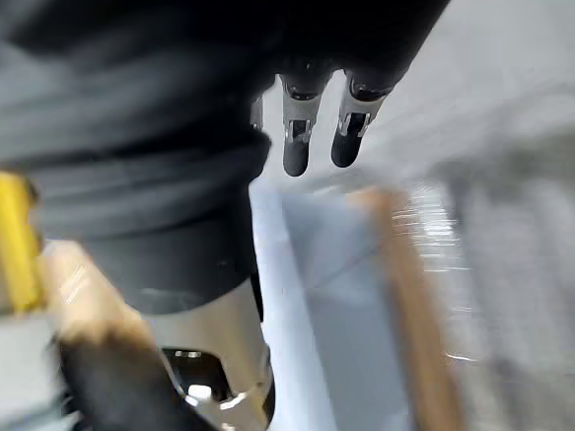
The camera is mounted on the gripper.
Distance of point (x=197, y=311) from the lens in inches?
=> I'd estimate 2.7 inches.
Distance of point (x=323, y=420) from the lens in inches?
=> I'd estimate 10.5 inches.
Distance of point (x=573, y=170) from the lens in inches?
=> I'd estimate 16.2 inches.
